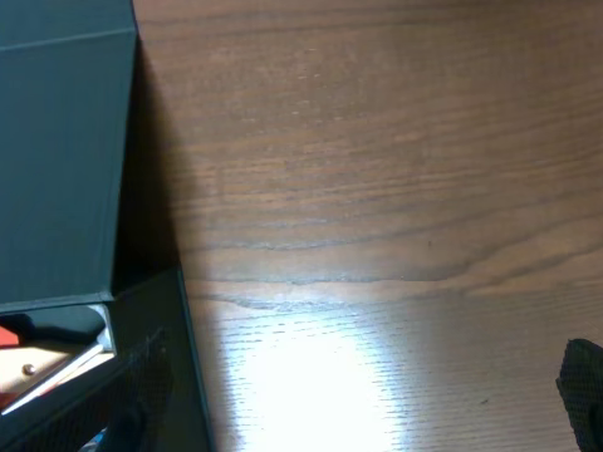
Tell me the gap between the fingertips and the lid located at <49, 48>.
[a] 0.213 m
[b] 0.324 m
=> b
